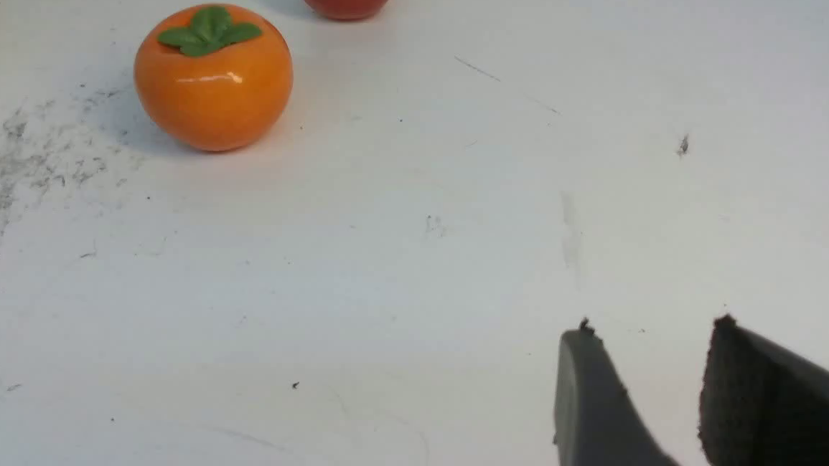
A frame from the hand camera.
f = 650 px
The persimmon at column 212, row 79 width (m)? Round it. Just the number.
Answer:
0.08
